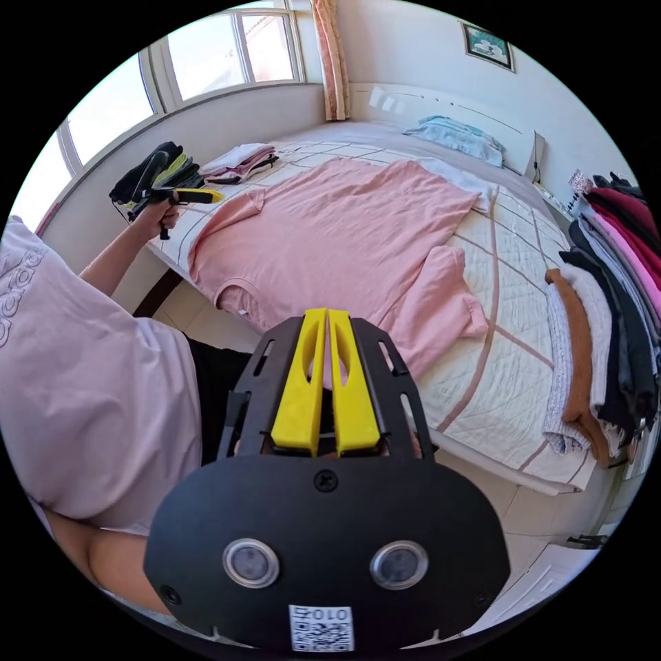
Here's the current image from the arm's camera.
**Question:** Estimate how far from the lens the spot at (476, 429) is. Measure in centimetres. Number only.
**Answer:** 23.7

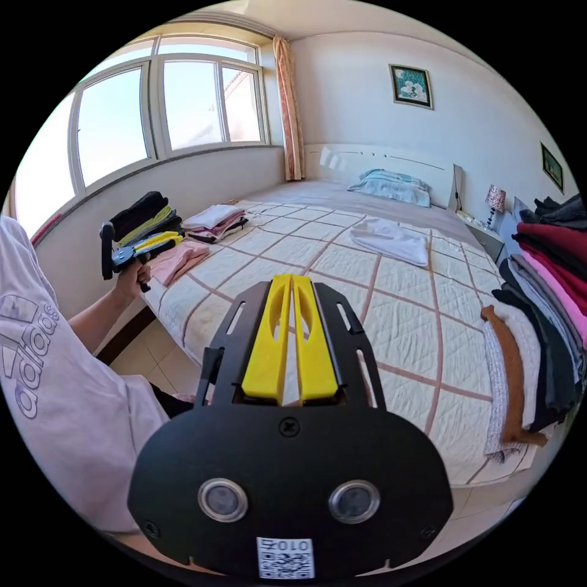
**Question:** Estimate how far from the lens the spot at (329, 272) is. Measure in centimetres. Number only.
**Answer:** 52.2

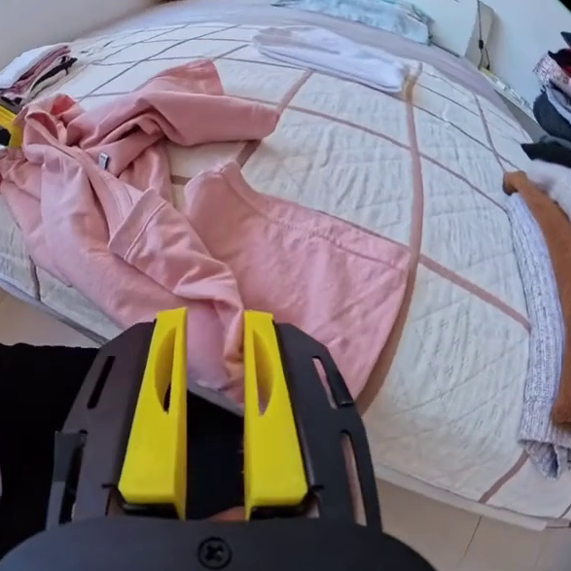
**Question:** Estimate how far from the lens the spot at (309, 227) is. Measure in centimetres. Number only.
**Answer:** 27.0

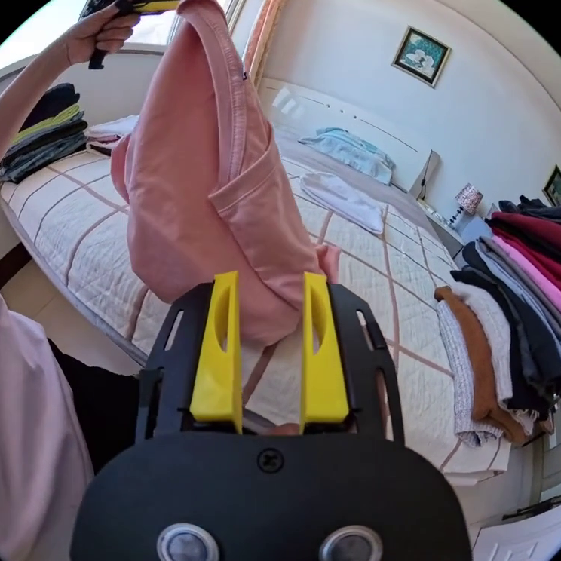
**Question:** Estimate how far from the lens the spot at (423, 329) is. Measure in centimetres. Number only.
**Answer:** 40.9

